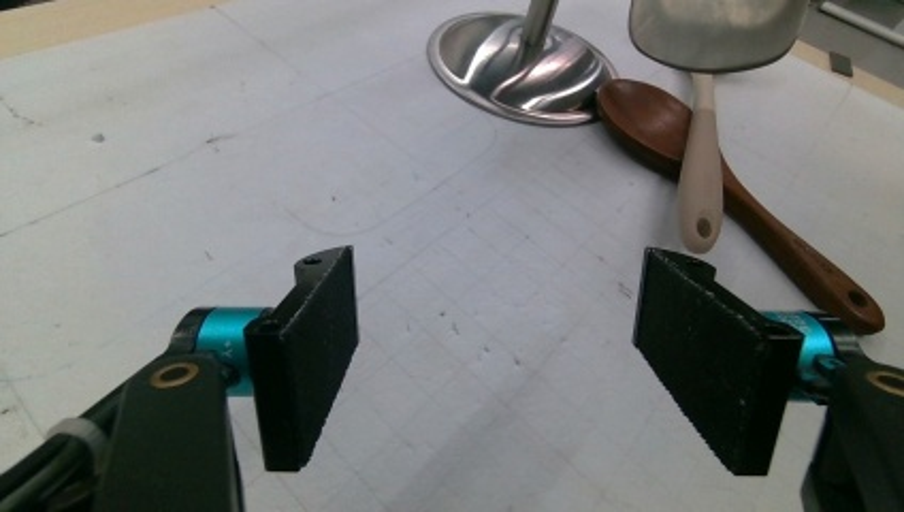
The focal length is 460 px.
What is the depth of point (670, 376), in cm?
9.4
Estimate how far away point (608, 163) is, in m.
0.296
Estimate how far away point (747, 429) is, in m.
0.072
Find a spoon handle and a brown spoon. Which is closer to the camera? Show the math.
Spoon handle: at (826, 284), depth ≈ 24.4 cm
Brown spoon: at (644, 116), depth ≈ 31.2 cm
Compare the depths: 24.4 < 31.2
Closer: spoon handle
